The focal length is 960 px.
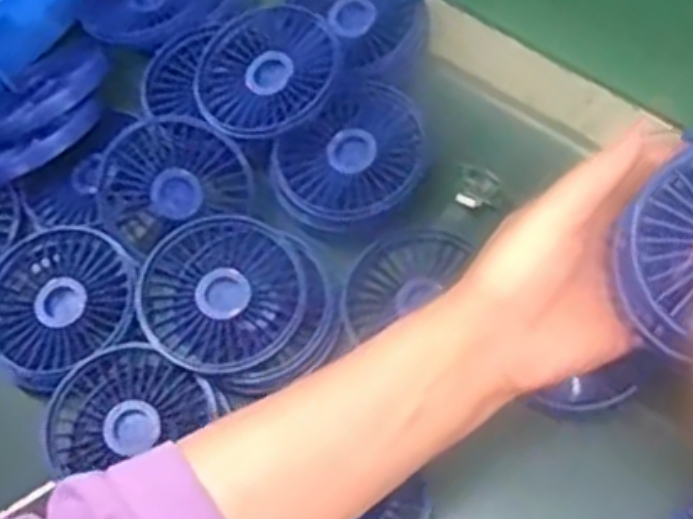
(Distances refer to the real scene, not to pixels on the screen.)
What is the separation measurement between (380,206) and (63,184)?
0.186 metres

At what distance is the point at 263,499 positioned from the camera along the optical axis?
0.419 metres

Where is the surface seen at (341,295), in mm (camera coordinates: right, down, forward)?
(-2, 20, 539)

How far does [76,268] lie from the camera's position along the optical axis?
1.869 ft

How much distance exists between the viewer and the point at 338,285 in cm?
53.8

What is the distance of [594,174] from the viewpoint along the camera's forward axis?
40.0 centimetres

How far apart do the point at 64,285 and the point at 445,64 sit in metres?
0.256

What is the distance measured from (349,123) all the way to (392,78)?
40 millimetres

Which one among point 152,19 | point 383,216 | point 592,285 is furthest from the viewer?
point 152,19

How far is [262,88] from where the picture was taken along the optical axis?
570mm

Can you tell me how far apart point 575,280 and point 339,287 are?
0.546ft

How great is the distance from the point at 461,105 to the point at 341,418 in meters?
0.229

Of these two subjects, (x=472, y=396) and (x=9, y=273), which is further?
(x=9, y=273)

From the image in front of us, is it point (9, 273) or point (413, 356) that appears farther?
point (9, 273)

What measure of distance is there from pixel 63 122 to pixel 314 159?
5.76 inches

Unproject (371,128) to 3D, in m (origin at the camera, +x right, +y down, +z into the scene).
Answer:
(0.015, -0.075, 0.558)

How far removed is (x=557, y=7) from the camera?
29.54 inches

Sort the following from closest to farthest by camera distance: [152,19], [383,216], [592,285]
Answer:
[592,285] < [383,216] < [152,19]

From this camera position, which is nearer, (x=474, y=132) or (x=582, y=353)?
(x=582, y=353)

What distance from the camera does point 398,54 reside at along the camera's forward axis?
0.580 meters

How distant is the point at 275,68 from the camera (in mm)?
572

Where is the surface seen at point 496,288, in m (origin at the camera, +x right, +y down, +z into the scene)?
(0.063, 0.012, 0.401)

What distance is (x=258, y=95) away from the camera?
0.569m
